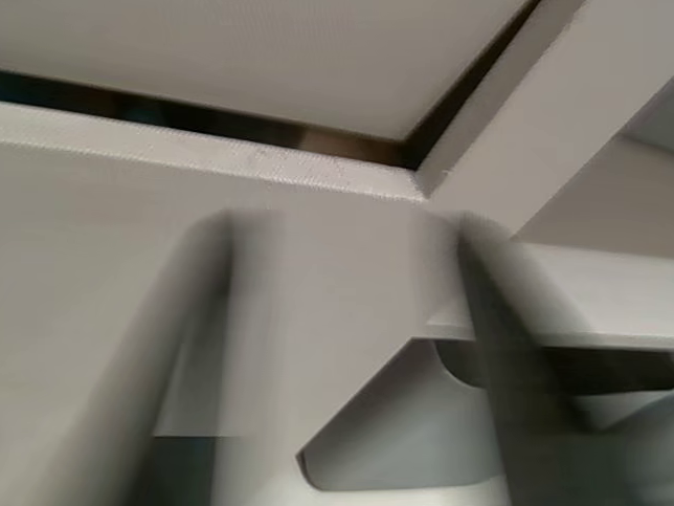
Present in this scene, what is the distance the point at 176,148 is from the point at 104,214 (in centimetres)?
3.3

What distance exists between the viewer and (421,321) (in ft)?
1.115

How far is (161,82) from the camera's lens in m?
0.195

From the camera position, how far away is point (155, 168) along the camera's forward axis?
8.13 inches

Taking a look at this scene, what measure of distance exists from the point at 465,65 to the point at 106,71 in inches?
4.11

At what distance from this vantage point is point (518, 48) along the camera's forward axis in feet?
0.675

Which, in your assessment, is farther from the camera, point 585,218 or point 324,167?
point 585,218

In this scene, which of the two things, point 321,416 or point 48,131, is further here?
point 321,416

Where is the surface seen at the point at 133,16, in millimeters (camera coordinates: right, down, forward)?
(-53, -61, 173)

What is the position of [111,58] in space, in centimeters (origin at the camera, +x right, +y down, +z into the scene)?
(-6.2, -5.3, 18.4)

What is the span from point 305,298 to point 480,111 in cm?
11.1

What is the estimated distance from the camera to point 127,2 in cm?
17.0

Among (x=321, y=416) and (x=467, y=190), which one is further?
(x=321, y=416)

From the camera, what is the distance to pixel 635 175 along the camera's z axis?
0.567 metres

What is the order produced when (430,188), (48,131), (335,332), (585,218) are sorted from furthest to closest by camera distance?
(585,218) > (335,332) > (430,188) > (48,131)

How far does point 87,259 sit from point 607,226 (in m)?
0.391

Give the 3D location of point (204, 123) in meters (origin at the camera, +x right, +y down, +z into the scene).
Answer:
(-0.042, -0.041, 0.213)

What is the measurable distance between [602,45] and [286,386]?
0.770 feet

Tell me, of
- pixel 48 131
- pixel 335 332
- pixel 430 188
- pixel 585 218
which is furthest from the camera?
pixel 585 218

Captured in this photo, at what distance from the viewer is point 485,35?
0.201 m

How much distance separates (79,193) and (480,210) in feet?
0.477

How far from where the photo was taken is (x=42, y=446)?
14.73 inches

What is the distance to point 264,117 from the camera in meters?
0.216
